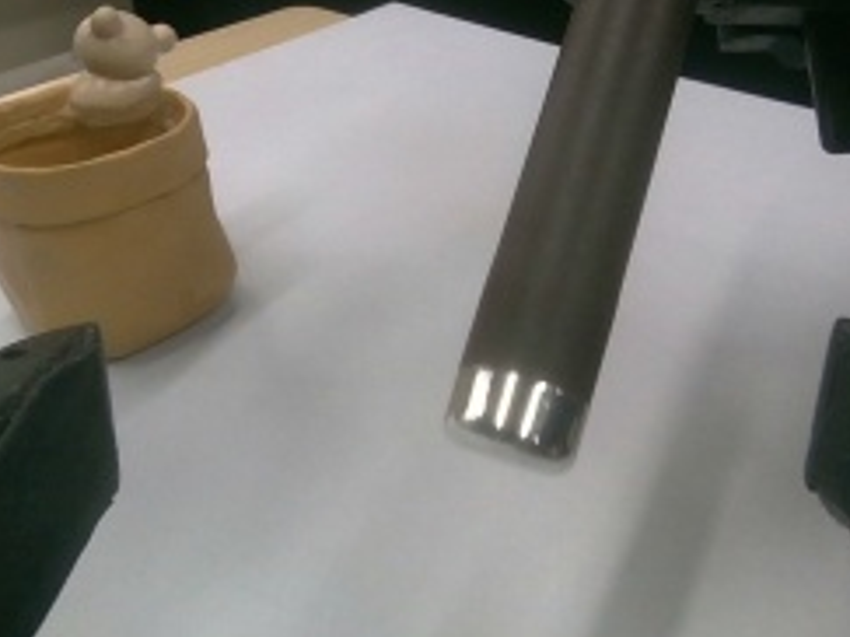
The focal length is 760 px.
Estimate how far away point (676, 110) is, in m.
0.473
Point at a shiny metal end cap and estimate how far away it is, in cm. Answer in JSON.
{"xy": [515, 411], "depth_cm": 9.6}
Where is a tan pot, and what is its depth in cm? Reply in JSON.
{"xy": [110, 246], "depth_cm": 24.2}
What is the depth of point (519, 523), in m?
0.224
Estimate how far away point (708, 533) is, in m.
0.224
